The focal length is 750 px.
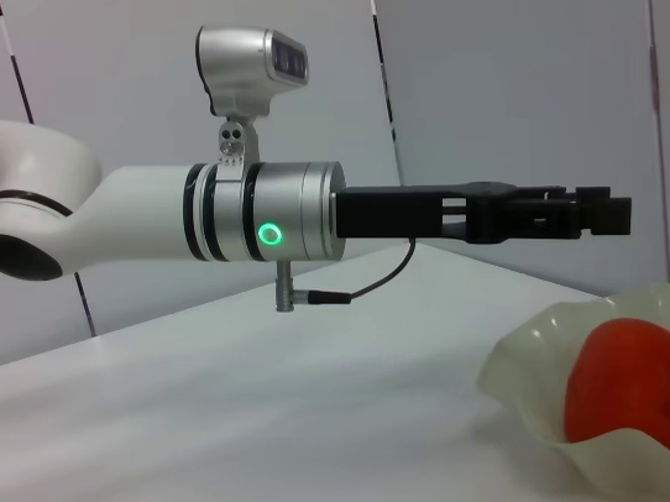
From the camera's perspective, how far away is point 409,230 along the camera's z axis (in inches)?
16.08

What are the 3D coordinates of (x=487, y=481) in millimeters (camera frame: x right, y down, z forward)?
(88, 133, 431)

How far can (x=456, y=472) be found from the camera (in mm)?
446

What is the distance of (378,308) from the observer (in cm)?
75.3

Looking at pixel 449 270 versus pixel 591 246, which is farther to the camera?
pixel 449 270

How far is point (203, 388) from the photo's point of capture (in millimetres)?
636

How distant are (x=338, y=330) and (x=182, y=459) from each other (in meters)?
0.231

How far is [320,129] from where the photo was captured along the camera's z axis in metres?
0.903

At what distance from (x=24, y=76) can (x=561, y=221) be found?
1.991 feet

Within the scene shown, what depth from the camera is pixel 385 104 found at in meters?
0.927

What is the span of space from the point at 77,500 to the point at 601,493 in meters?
0.326

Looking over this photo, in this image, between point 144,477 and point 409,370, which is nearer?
point 144,477

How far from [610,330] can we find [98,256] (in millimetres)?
301

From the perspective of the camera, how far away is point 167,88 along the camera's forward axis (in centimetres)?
83.2

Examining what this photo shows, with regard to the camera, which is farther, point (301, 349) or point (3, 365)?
point (3, 365)

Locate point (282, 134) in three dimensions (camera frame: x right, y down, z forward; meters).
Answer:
(-0.062, -0.139, 0.888)

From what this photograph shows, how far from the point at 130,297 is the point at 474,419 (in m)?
0.491

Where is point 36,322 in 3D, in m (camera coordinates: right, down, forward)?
(-0.329, 0.078, 0.833)

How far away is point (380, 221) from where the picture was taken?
41.1 centimetres

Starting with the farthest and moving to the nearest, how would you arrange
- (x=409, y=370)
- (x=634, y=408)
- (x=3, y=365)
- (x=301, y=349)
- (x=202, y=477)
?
(x=3, y=365) > (x=301, y=349) > (x=409, y=370) > (x=202, y=477) > (x=634, y=408)

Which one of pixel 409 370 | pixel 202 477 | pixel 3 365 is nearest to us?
pixel 202 477

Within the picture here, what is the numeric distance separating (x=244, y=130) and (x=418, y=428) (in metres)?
0.230

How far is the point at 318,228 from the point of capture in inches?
16.24
